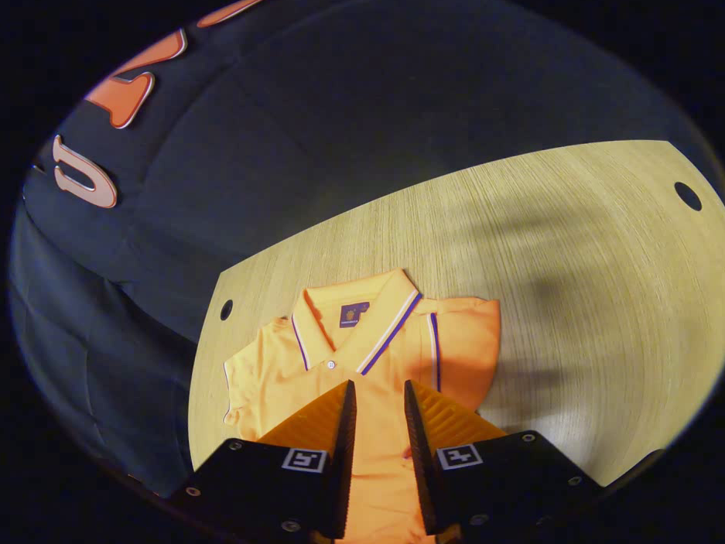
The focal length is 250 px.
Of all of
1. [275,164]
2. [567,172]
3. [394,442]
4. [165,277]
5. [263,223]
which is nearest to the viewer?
[394,442]

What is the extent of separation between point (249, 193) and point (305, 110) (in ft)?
0.580

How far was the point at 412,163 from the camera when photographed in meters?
0.287

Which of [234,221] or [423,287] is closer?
[423,287]

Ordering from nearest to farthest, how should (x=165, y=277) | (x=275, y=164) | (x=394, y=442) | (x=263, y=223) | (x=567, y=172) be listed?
(x=394, y=442)
(x=567, y=172)
(x=275, y=164)
(x=263, y=223)
(x=165, y=277)

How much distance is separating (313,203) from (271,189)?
7.0cm

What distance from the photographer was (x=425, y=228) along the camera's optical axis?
277 millimetres

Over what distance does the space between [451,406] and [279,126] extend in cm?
32.1

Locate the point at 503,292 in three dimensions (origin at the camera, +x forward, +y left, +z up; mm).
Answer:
(188, -120, -20)

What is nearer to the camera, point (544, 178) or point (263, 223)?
point (544, 178)

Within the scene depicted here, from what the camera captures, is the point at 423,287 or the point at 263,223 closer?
the point at 423,287

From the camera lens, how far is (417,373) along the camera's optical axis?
197mm

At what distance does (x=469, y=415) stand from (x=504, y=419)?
0.270 feet

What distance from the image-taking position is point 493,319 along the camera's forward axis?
17.9cm

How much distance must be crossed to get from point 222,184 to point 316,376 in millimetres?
325

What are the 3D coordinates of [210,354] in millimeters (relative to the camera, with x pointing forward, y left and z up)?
(410, 309, -184)

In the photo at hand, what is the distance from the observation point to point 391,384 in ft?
0.677

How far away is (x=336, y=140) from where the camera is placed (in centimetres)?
25.2

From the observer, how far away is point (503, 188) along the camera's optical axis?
239mm

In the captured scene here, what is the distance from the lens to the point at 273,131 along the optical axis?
0.230m

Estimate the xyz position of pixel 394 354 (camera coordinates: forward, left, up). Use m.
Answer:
(0.222, -0.031, -0.089)

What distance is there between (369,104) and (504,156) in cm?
18.6

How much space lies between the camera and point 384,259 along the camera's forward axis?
29.0cm
